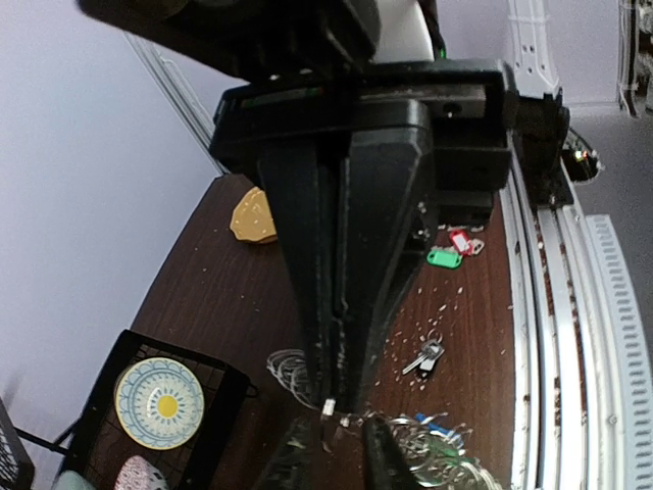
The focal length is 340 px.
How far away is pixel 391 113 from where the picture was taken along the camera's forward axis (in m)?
0.084

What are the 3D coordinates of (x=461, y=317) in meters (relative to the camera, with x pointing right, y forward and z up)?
(0.150, 0.388, -0.075)

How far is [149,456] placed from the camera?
1.264 ft

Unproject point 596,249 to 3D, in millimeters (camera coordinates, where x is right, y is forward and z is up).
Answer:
(339, 360, 7)

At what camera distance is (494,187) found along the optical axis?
0.113 meters

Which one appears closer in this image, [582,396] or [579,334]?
[582,396]

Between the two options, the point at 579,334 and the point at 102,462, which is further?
the point at 102,462

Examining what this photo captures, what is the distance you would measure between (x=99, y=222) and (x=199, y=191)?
0.311 metres

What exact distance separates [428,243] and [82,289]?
0.677 metres

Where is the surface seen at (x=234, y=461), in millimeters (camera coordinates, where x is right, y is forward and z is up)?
(-129, 367, -261)

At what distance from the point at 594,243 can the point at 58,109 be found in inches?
37.04

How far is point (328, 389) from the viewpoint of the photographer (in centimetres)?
9.4

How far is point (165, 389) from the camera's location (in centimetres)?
41.8

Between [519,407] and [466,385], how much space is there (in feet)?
0.211

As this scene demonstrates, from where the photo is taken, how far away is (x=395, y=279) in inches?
4.71

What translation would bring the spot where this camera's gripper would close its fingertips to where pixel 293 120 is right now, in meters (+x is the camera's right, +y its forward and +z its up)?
(-0.014, 0.001, 0.091)

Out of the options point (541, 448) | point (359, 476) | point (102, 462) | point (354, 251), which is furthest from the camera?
point (102, 462)

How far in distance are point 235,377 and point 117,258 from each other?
43.3 centimetres

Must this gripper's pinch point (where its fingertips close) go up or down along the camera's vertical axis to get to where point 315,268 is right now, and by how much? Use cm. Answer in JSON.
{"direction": "up", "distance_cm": 4.9}

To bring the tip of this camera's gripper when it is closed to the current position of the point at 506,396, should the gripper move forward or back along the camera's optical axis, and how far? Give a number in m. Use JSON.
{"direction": "forward", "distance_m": 0.215}

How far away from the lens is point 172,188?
2.538 feet

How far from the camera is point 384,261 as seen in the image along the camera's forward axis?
0.085 m

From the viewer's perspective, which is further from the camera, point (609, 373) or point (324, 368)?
point (609, 373)

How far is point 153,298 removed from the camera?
65.3 cm

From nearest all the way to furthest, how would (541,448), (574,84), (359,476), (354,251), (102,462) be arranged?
(354,251) < (541,448) < (359,476) < (102,462) < (574,84)

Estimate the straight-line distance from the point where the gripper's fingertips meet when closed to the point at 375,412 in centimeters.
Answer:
28.9

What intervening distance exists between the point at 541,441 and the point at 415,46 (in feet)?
1.166
